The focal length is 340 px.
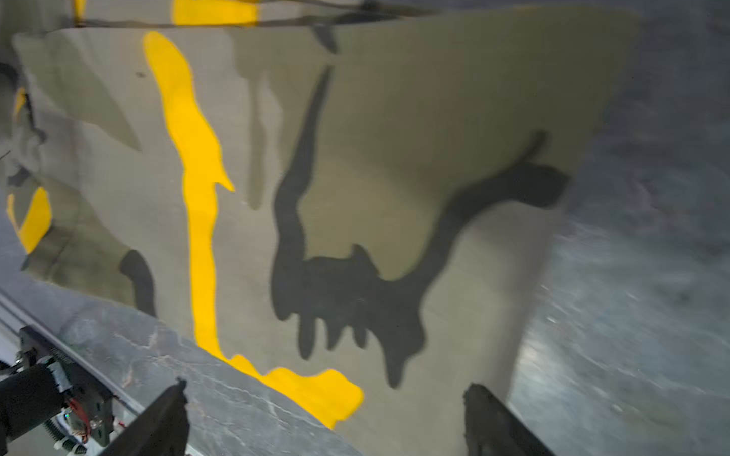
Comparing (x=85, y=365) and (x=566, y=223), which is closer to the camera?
(x=566, y=223)

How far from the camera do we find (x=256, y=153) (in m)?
0.191

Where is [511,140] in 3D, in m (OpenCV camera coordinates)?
(0.054, -0.031, 0.134)

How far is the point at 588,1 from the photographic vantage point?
5.43 inches

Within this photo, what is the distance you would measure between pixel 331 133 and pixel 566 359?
0.145 meters

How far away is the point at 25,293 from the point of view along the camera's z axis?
0.398m

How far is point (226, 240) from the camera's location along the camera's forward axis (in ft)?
0.703

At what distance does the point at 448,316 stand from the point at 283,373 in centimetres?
11.3

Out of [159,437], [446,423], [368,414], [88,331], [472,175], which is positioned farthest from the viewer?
[88,331]

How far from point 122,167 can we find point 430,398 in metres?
0.252

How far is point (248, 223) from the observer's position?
0.206 m

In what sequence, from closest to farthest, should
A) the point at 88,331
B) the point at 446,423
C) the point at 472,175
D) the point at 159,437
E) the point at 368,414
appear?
1. the point at 159,437
2. the point at 472,175
3. the point at 446,423
4. the point at 368,414
5. the point at 88,331

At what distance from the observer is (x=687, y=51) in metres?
0.132

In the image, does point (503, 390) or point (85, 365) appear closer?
point (503, 390)

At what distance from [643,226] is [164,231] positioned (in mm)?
270

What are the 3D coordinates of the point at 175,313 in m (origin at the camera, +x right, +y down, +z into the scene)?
(-0.141, 0.059, 0.237)

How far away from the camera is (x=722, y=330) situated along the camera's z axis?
0.479 ft

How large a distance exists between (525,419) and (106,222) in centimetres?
30.3

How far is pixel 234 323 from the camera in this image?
22.0 cm

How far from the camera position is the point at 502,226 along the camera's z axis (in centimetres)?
14.0

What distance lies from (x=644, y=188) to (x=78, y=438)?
604 millimetres

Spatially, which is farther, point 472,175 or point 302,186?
point 302,186

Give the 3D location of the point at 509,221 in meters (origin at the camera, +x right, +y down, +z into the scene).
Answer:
(0.054, -0.003, 0.139)
